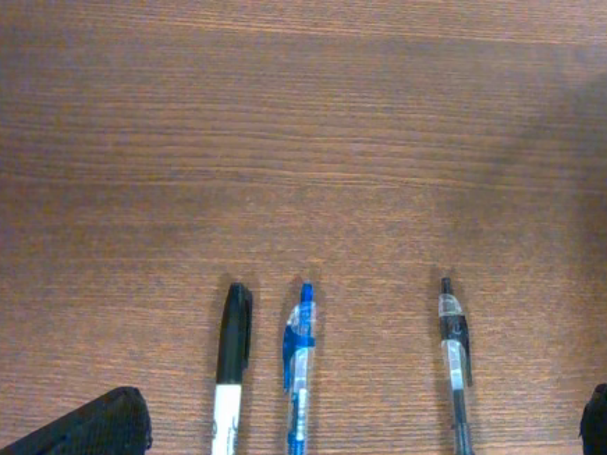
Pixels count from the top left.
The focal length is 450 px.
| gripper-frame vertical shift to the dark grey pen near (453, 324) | down: 6.3 cm |
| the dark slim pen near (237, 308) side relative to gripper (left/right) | left |
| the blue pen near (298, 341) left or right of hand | left |
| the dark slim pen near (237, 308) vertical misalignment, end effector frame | down: 5.5 cm |
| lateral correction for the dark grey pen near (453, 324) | right |
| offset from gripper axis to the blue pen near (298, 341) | left: 3.6 cm; down: 6.7 cm |
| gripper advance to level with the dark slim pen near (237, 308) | 12.3 cm |
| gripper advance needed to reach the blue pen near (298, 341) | 11.2 cm |
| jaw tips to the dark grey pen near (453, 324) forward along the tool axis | 12.1 cm |
